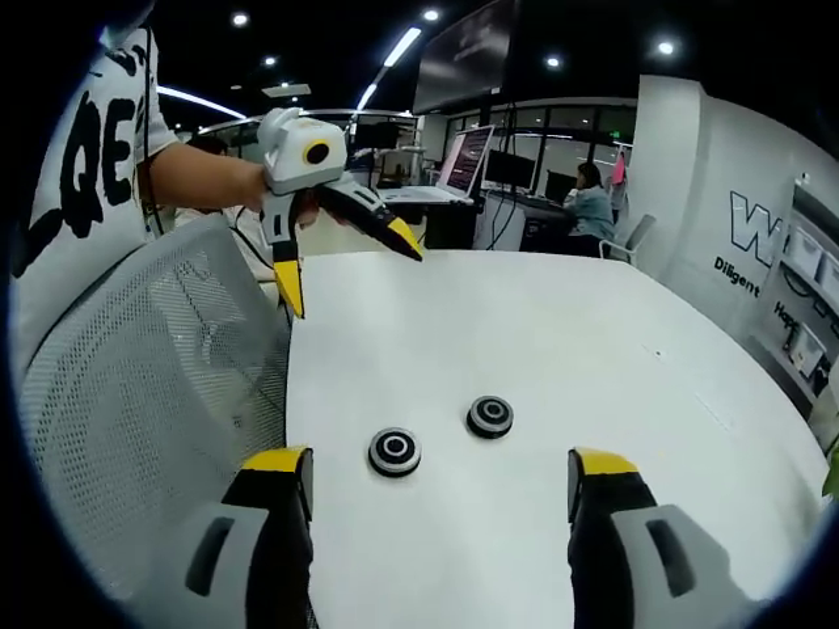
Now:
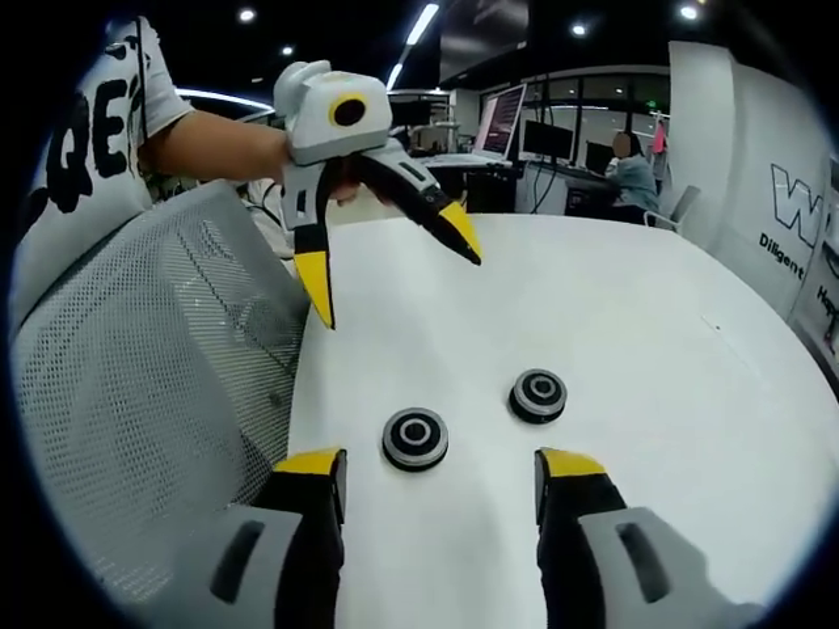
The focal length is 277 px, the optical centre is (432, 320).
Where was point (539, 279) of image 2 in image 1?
[492, 314]
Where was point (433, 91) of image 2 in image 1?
[402, 113]
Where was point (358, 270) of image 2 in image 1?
[329, 301]
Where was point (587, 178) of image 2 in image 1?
[546, 209]
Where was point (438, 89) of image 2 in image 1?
[408, 113]
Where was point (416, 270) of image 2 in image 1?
[382, 304]
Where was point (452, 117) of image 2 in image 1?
[419, 141]
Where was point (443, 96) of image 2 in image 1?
[412, 119]
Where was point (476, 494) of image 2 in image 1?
[444, 495]
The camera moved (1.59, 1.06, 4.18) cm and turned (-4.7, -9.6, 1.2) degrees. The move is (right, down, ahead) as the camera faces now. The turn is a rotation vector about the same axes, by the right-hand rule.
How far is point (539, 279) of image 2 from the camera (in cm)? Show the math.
Match in image 1: (492, 314)
Lens distortion: small
Without the rotation = (492, 314) rotated by (4.7, 9.6, -1.2) degrees = (543, 288)
Parallax in y = 288 - 279 = 9 px, too small to triangulate
Depth ~ 35.7 cm
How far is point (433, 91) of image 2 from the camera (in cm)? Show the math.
Match in image 1: (402, 113)
Lens distortion: too large to triangulate
Depth ~ 391.2 cm
